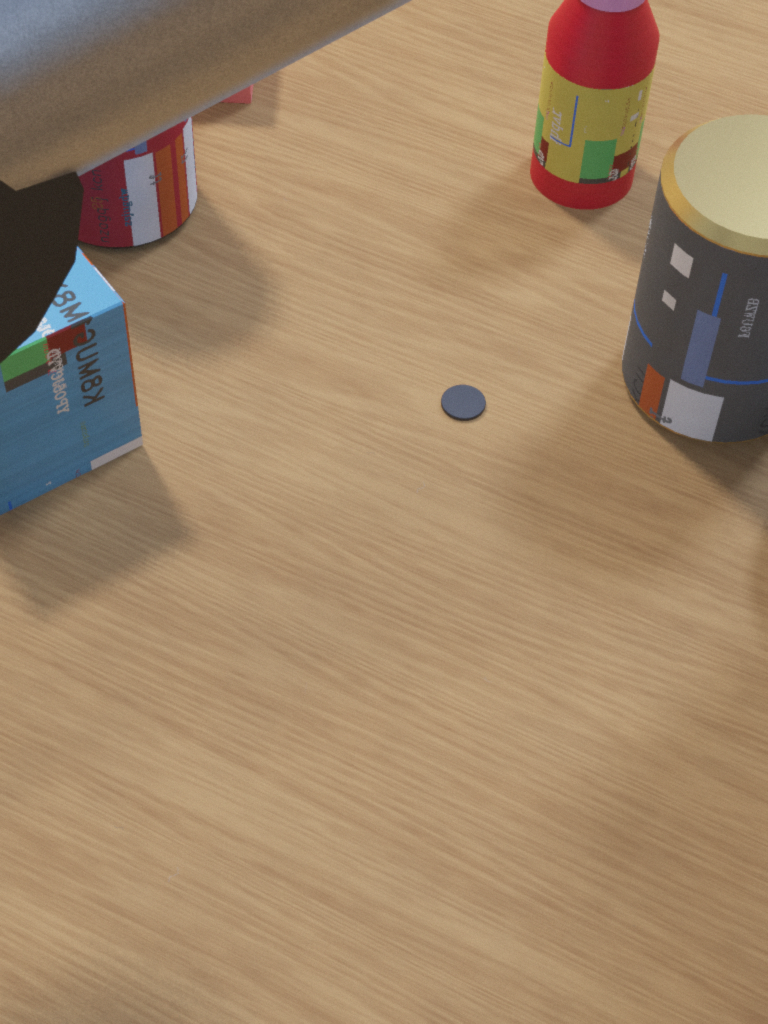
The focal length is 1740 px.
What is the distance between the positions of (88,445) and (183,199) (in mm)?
137

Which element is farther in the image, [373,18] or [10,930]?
[10,930]

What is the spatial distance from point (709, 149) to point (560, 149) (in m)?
0.127

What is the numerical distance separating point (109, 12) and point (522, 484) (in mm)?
355

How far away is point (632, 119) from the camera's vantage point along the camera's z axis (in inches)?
28.91

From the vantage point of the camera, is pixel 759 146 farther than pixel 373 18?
Yes

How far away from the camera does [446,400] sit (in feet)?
2.282

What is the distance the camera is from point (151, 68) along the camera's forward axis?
357 millimetres

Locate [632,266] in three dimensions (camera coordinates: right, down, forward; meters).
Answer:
(0.107, -0.106, 0.747)

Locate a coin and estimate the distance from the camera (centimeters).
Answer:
(463, 402), 69.5 centimeters

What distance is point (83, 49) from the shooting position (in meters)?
0.352

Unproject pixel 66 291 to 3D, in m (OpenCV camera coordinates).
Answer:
(-0.113, -0.078, 0.618)

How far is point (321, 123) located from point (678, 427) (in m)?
0.235

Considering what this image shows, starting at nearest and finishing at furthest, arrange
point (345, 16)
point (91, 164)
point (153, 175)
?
point (345, 16) < point (91, 164) < point (153, 175)

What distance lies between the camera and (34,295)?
1.332 feet

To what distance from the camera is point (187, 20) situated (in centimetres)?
35.0

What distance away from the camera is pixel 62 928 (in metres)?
0.558

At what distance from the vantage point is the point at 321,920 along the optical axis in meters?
0.562
